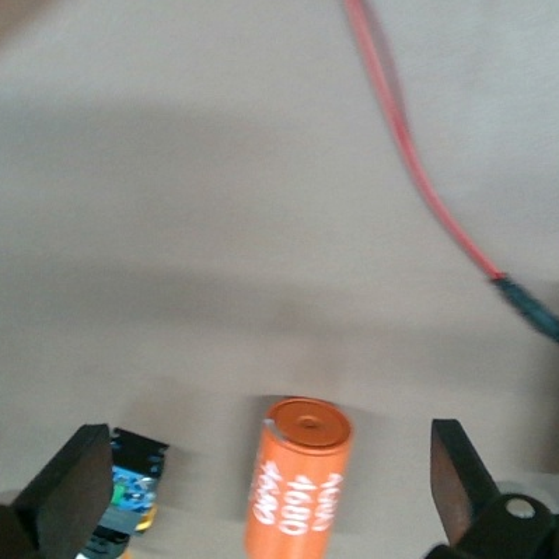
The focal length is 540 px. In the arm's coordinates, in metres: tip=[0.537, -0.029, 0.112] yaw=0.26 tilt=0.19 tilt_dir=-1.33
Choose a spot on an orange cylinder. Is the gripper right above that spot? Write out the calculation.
Orange cylinder: pixel (306, 439)
Spot straight below the gripper: (288, 285)
Offset right in the image ≈ 0.007 m
Offset up in the image ≈ -0.067 m
Image right, in the arm's axes = (cos(yaw), sin(yaw)) = (cos(0.26), sin(0.26)) = (0.966, 0.257)
Image up, in the arm's axes = (-sin(yaw), cos(yaw)) = (-0.257, 0.966)
Move = offset right × image right + offset up × image up = 0.007 × (0.966, 0.257) + (-0.067) × (-0.257, 0.966) = (0.024, -0.063) m
Target = tip + move = (0.537, -0.029) + (0.024, -0.063) = (0.561, -0.092) m
Length of the move = √(0.024² + (-0.063)²) = 0.067 m
Lined up (within 0.02 m)? 0.067 ≥ 0.02, so no
